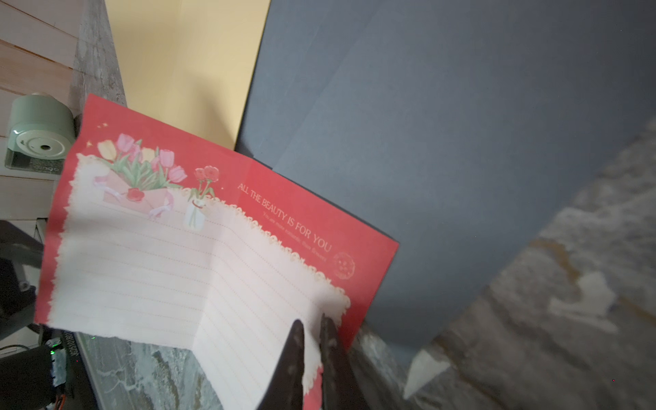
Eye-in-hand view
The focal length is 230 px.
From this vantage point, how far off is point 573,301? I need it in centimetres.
Approx. 6.0 centimetres
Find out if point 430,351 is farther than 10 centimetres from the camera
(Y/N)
N
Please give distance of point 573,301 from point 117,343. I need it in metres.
Approx. 0.311 metres
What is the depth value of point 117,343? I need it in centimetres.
Approx. 21.3 centimetres
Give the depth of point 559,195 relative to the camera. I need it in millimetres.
Approx. 62 millimetres
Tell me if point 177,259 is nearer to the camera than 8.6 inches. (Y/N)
Y
